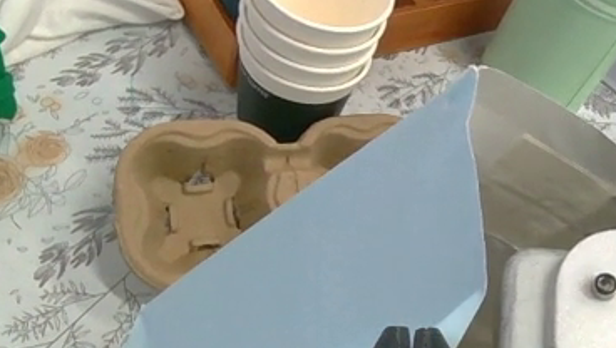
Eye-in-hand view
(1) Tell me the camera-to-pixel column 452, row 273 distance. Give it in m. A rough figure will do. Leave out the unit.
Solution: 0.15
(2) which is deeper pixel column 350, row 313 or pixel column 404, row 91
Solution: pixel column 404, row 91
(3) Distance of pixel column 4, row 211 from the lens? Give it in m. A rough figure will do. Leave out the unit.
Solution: 0.49
